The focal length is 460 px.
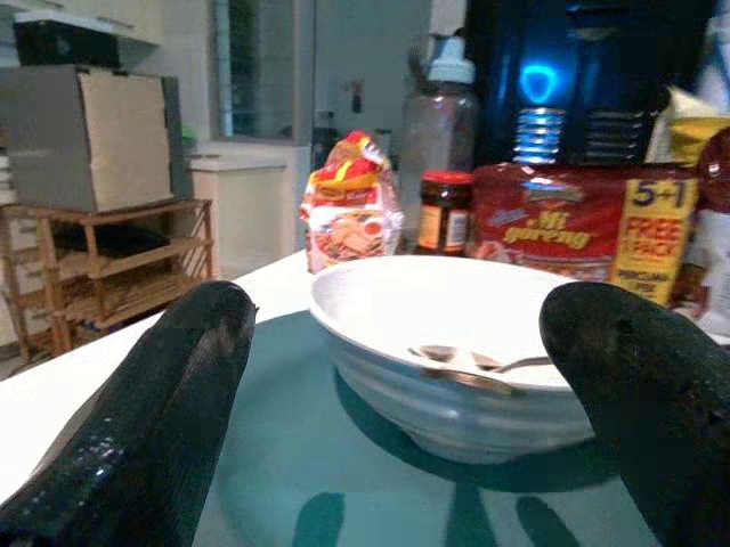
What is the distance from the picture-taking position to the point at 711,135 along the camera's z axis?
41.7cm

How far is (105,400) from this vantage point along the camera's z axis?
60mm

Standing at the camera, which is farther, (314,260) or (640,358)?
(314,260)

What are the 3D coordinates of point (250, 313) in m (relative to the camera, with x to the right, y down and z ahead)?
(-0.023, 0.010, 0.097)

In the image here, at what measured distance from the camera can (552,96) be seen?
0.559 m

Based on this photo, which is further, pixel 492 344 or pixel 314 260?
pixel 314 260

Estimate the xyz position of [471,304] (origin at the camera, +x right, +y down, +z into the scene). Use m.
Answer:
(0.064, 0.021, 0.267)

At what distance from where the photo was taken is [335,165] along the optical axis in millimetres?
455

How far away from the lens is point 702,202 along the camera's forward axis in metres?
0.362

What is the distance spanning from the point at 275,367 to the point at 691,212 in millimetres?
349

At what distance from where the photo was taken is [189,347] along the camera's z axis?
68 mm

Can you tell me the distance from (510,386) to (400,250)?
1.250 feet

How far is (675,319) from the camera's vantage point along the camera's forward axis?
7.5 cm

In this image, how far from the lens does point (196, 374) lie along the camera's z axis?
0.225ft

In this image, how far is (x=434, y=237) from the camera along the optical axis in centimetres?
49.2

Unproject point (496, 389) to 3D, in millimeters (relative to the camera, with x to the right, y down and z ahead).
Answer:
(38, 34, 130)

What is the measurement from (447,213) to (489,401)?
0.364 meters

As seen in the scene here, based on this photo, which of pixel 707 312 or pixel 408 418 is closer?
pixel 408 418

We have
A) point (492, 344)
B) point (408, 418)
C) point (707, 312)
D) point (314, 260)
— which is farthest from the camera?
point (314, 260)

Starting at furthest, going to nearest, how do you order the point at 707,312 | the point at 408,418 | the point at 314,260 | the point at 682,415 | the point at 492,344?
the point at 314,260 > the point at 707,312 > the point at 492,344 > the point at 408,418 > the point at 682,415

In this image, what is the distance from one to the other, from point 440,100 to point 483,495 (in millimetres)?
445

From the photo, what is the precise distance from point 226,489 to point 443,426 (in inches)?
3.05

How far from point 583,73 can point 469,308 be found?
0.429 m
